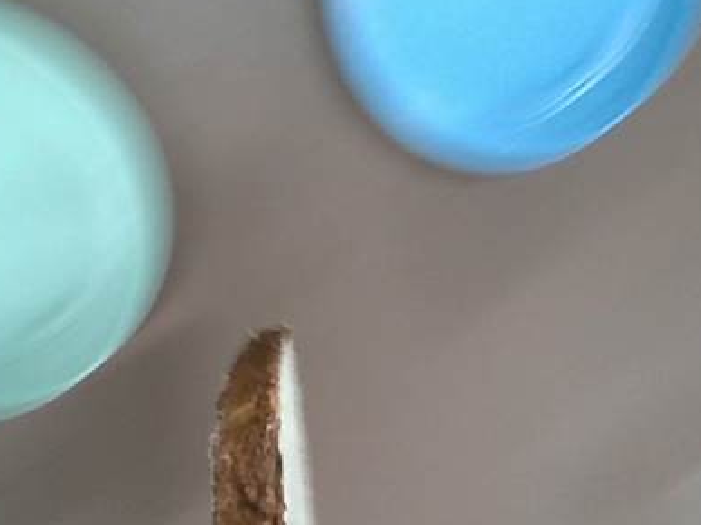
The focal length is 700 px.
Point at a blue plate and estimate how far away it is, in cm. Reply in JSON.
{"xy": [501, 27], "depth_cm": 36.4}
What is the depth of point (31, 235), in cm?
35.6
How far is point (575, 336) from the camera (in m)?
0.460
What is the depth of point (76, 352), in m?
0.378
